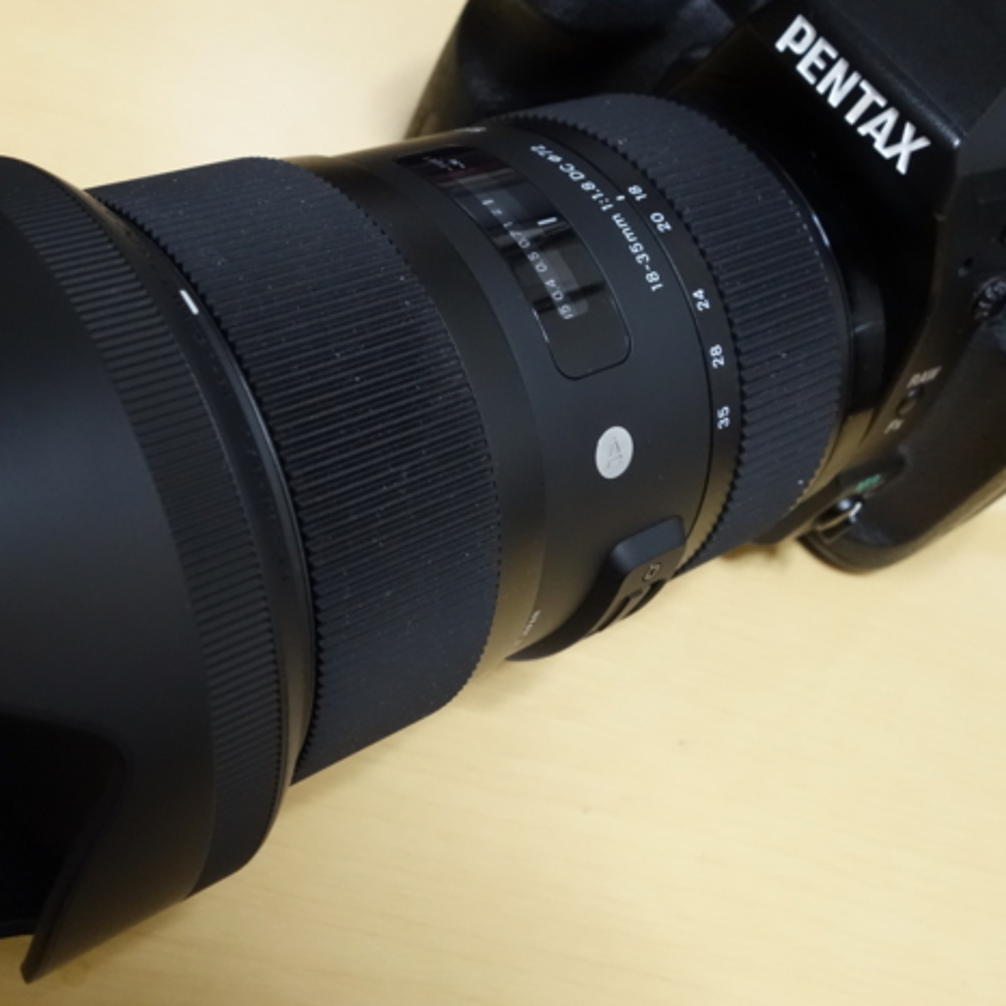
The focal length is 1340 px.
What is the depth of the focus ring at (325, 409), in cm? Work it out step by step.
Edge pixels: (241, 161), (429, 715)
Actual span ≈ 7.6 cm
Span in pixels = √((429 − 241)² + (715 − 161)²) = 585 px
Depth = focal length × actual span / span in pixels = 1340 × 7.6 / 585 = 17.4 cm
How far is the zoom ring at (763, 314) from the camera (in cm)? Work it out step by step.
Edge pixels: (592, 96), (763, 533)
Actual span ≈ 7.5 cm
Span in pixels = √((763 − 592)² + (533 − 96)²) = 469 px
Depth = focal length × actual span / span in pixels = 1340 × 7.5 / 469 = 21.4 cm
